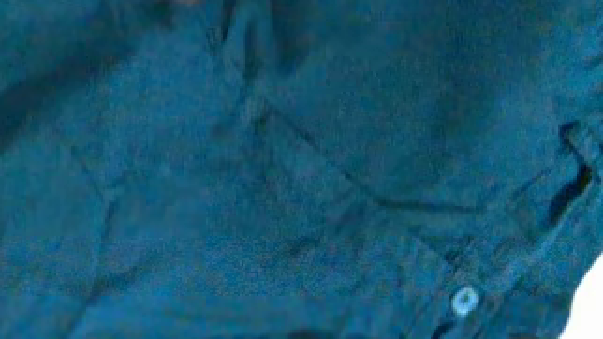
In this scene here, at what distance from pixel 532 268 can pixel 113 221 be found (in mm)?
255

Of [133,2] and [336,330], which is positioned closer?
[133,2]

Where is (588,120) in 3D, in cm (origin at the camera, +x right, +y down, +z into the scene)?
(17.0, -3.0, 39.3)

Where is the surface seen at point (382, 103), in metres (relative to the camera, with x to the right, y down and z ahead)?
(0.047, -0.040, 0.377)

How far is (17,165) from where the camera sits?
32.4cm

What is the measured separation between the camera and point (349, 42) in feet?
1.222

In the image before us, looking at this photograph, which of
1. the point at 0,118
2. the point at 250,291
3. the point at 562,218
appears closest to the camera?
the point at 0,118

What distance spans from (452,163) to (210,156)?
0.146 meters

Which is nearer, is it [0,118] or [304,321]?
[0,118]

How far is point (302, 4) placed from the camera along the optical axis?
0.365 metres

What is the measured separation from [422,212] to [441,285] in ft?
0.147

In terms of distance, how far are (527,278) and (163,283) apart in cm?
22.1

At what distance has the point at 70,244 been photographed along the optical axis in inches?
13.00

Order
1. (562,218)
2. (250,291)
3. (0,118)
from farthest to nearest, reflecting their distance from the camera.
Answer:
(562,218), (250,291), (0,118)

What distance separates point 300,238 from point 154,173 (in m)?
0.095

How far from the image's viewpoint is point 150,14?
13.55 inches

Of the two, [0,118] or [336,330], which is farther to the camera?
[336,330]

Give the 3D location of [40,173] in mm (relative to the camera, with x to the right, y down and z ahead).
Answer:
(-148, 2, 328)

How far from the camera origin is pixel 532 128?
0.389 metres

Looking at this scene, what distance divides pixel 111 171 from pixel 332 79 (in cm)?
14.2

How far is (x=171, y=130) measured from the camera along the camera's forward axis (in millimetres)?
348

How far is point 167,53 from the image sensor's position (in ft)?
1.133

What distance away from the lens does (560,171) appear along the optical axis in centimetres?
39.1
